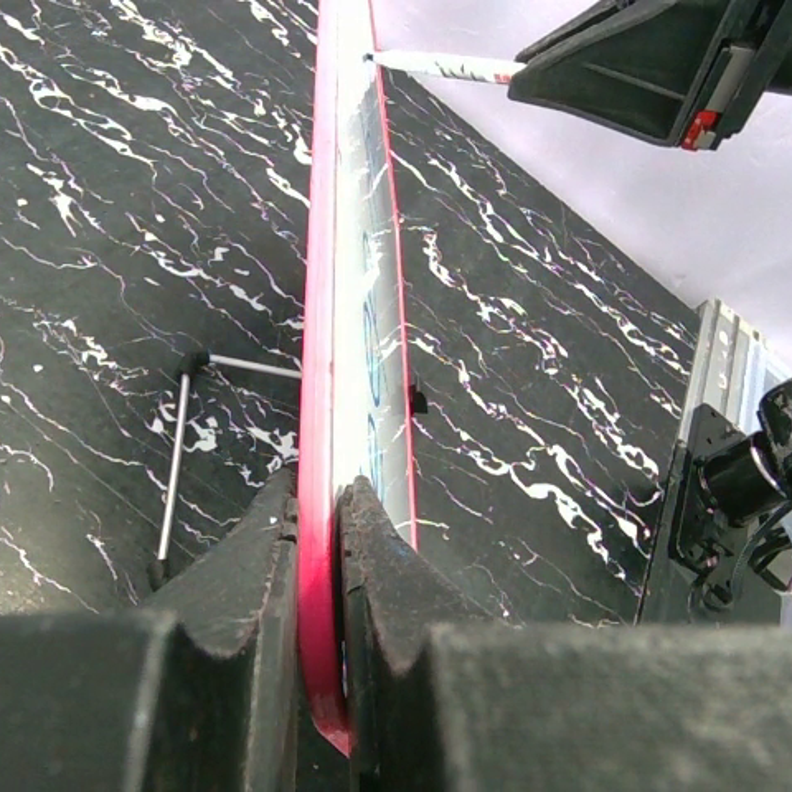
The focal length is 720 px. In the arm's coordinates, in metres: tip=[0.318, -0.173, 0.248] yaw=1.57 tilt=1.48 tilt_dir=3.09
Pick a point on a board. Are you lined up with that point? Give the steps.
Board: pixel (357, 436)
Where the gripper would land if lowered straight down: (320, 488)
Gap right in the picture ~ 0.003 m
Gap up in the picture ~ 0.007 m
Picture right, in the arm's axes = (cos(yaw), sin(yaw)) = (cos(1.57), sin(1.57)) = (0.001, 1.000)
Picture up, in the arm's axes = (-sin(yaw), cos(yaw)) = (-1.000, 0.001)
Move = gap right * picture right + gap up * picture up = 0.003 * (0.001, 1.000) + 0.007 * (-1.000, 0.001) = (-0.007, 0.003) m
New position = tip + move = (0.318, -0.173) + (-0.007, 0.003) = (0.311, -0.170) m
Length of the move = sqrt((-0.007)**2 + 0.003**2) = 0.008 m
Lined up (within 0.02 m)? 0.008 < 0.02, so yes
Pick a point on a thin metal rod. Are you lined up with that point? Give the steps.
Thin metal rod: pixel (172, 490)
Where the gripper would land if lowered straight down: (320, 488)
Gap right in the picture ~ 0.023 m (measured in the arm's xy plane; from this camera angle, the point appears left of the landing spot)
Gap up in the picture ~ 0.112 m
Picture right, in the arm's axes = (cos(yaw), sin(yaw)) = (cos(1.57), sin(1.57)) = (0.001, 1.000)
Picture up, in the arm's axes = (-sin(yaw), cos(yaw)) = (-1.000, 0.001)
Move = gap right * picture right + gap up * picture up = 0.023 * (0.001, 1.000) + 0.112 * (-1.000, 0.001) = (-0.112, 0.023) m
New position = tip + move = (0.318, -0.173) + (-0.112, 0.023) = (0.206, -0.150) m
Length of the move = sqrt((-0.112)**2 + 0.023**2) = 0.114 m
Lined up (within 0.02 m)? 0.114 >= 0.02, so no
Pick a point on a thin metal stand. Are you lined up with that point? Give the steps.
Thin metal stand: pixel (197, 358)
Where the gripper would land if lowered straight down: (320, 488)
Gap right in the picture ~ 0.028 m (measured in the arm's xy plane; from this camera angle, the point appears left of the landing spot)
Gap up in the picture ~ 0.205 m
Picture right, in the arm's axes = (cos(yaw), sin(yaw)) = (cos(1.57), sin(1.57)) = (0.001, 1.000)
Picture up, in the arm's axes = (-sin(yaw), cos(yaw)) = (-1.000, 0.001)
Move = gap right * picture right + gap up * picture up = 0.028 * (0.001, 1.000) + 0.205 * (-1.000, 0.001) = (-0.205, 0.028) m
New position = tip + move = (0.318, -0.173) + (-0.205, 0.028) = (0.113, -0.145) m
Length of the move = sqrt((-0.205)**2 + 0.028**2) = 0.207 m
Lined up (within 0.02 m)? 0.207 >= 0.02, so no
